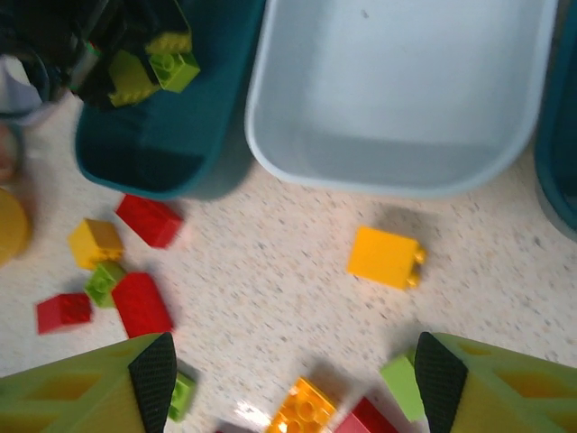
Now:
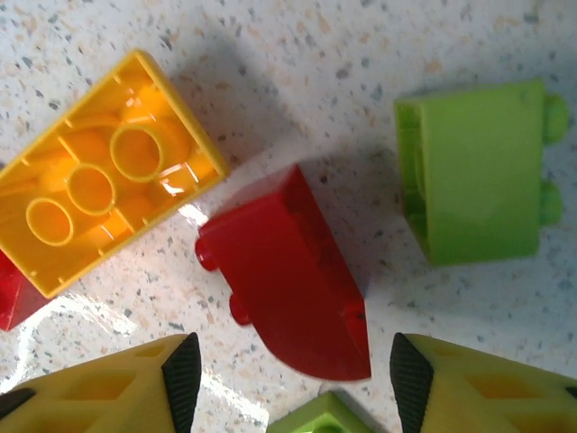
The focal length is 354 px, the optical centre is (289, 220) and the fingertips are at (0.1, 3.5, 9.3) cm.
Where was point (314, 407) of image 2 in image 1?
out of view
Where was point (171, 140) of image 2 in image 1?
[315, 401]
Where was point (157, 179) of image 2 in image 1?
[313, 418]
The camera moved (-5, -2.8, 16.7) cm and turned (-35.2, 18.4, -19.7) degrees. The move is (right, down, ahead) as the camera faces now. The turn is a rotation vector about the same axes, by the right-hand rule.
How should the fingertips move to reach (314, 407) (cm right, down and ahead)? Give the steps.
In image 1: out of view, so can't triangulate
Depth by eye ≈ 12.0 cm
Right of the camera = (x - centre x) · depth / focal length = (314 - 289) · 12.0 / 354 = 0.8 cm
Down from the camera = (y - centre y) · depth / focal length = (407 - 220) · 12.0 / 354 = 6.3 cm
From the fingertips = (right, down, depth) - fingertips = (0.8, 6.3, 12.0) - (0.1, 3.5, 9.3) = (0.7, 2.8, 2.7) cm
Is that point where the fingertips would close? no
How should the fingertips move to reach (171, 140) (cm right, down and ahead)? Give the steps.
In image 1: (315, 401)
Lens distortion: small, but the point shifts too little to triangulate reliably
Depth by eye ≈ 8.1 cm
Right of the camera = (x - centre x) · depth / focal length = (171 - 289) · 8.1 / 354 = -2.7 cm
Down from the camera = (y - centre y) · depth / focal length = (140 - 220) · 8.1 / 354 = -1.8 cm
From the fingertips = (right, down, depth) - fingertips = (-2.7, -1.8, 8.1) - (0.1, 3.5, 9.3) = (-2.8, -5.3, -1.2) cm
Is that point where the fingertips would close? no
